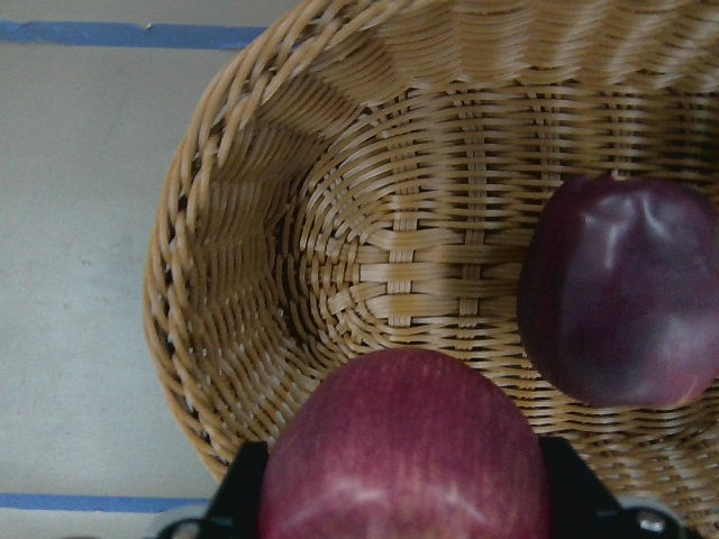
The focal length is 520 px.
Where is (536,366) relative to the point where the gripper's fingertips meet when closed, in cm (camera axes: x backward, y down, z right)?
(-4.4, -2.0, 5.6)

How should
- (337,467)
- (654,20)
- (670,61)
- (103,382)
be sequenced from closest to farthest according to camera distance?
(337,467) < (654,20) < (670,61) < (103,382)

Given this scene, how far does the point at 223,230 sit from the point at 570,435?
0.636 feet

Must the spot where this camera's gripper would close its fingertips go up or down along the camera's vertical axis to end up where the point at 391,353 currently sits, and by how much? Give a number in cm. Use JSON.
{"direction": "up", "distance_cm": 3.2}

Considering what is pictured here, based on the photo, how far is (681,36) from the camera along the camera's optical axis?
189 mm

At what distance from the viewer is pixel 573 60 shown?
0.204 metres

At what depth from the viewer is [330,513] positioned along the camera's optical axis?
124 millimetres

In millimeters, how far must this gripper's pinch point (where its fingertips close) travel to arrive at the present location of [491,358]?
103

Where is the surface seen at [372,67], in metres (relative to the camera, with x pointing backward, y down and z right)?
(-0.191, -0.074, 0.004)

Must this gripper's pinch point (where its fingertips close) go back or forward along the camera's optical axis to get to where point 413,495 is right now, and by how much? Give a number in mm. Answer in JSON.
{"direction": "back", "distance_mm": 38}

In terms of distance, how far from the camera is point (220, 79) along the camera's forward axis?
0.164m

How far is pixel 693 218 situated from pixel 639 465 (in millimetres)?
140

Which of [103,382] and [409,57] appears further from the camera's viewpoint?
[103,382]

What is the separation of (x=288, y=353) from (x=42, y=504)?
17.2 centimetres

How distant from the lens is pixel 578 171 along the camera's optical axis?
22.8cm

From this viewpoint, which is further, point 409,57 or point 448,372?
point 409,57

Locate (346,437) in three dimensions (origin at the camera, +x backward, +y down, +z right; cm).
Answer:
(-13.1, 4.2, -0.4)

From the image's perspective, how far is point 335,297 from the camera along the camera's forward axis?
241 mm

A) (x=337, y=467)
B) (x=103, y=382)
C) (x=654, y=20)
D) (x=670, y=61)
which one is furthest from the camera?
(x=103, y=382)

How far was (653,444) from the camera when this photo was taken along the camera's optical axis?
257 mm

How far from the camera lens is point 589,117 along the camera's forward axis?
0.734 feet

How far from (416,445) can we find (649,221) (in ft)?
0.355

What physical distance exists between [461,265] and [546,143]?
0.064 m

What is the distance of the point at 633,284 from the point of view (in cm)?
17.2

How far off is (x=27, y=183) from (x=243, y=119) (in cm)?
14.1

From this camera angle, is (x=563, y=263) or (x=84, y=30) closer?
(x=563, y=263)

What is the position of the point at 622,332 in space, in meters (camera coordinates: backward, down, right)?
(-0.174, 0.021, 0.087)
